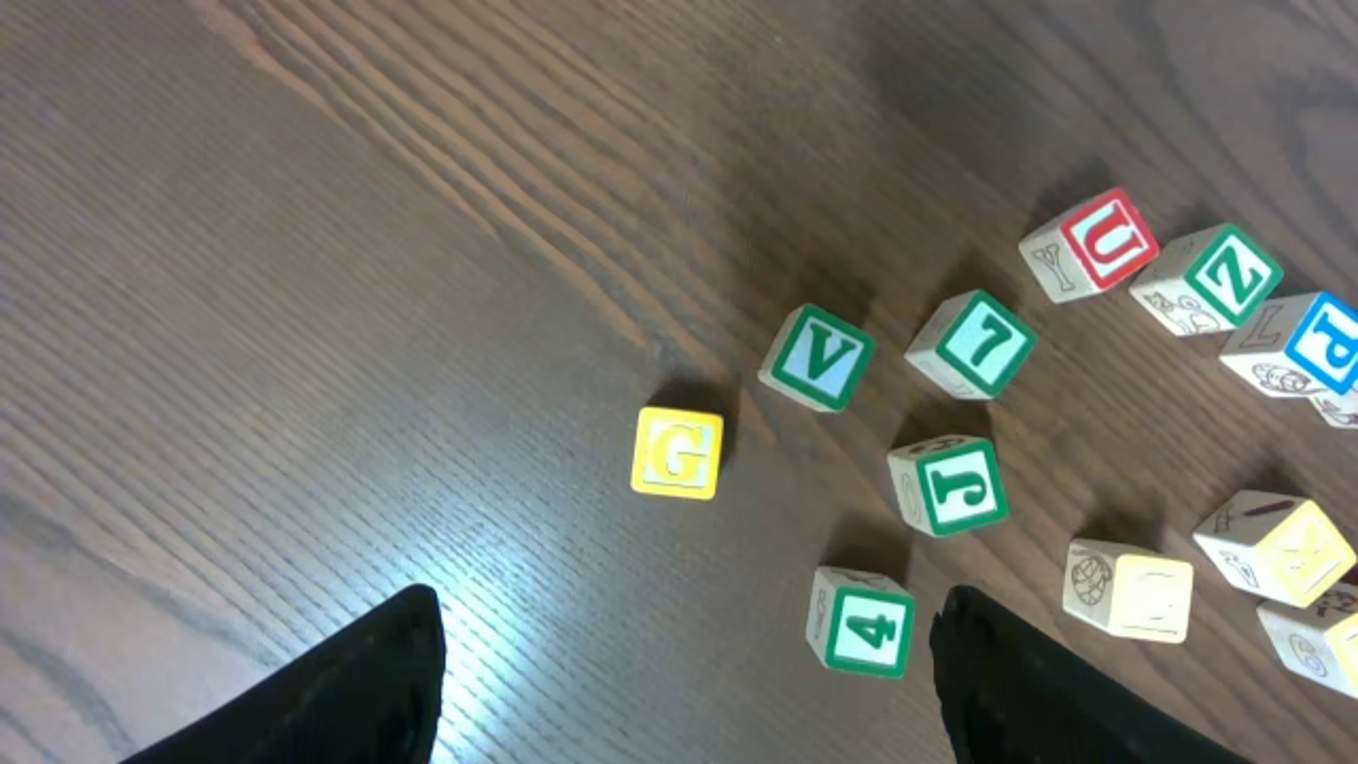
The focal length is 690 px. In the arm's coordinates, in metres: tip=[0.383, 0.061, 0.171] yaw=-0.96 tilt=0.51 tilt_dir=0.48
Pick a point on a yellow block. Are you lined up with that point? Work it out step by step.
Yellow block: at (675, 457)
Spot straight below the gripper: (649, 499)
Error right in the image ~ 0.008 m
Error up in the image ~ 0.015 m
Image right, in the arm's axes = (cos(yaw), sin(yaw)) = (cos(-0.96), sin(-0.96)) = (0.574, -0.819)
Image up, in the arm's axes = (-sin(yaw), cos(yaw)) = (0.819, 0.574)
Move = error right * image right + error up * image up = 0.008 * (0.574, -0.819) + 0.015 * (0.819, 0.574) = (0.017, 0.002) m
Goal = tip + move = (0.383, 0.061) + (0.017, 0.002) = (0.400, 0.063) m
Length of the move = sqrt(0.017**2 + 0.002**2) = 0.017 m
Lined up (within 0.02 m)? 0.017 < 0.02, so yes
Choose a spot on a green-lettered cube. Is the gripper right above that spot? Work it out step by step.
Green-lettered cube: at (860, 616)
Spot straight below the gripper: (649, 499)
Error right in the image ~ 0.076 m
Error up in the image ~ -0.042 m
Image right, in the arm's axes = (cos(yaw), sin(yaw)) = (cos(-0.96), sin(-0.96)) = (0.574, -0.819)
Image up, in the arm's axes = (-sin(yaw), cos(yaw)) = (0.819, 0.574)
Move = error right * image right + error up * image up = 0.076 * (0.574, -0.819) + (-0.042) * (0.819, 0.574) = (0.009, -0.086) m
Goal = tip + move = (0.383, 0.061) + (0.009, -0.086) = (0.392, -0.025) m
Length of the move = sqrt(0.009**2 + (-0.086)**2) = 0.086 m
Lined up (within 0.02 m)? 0.086 >= 0.02, so no
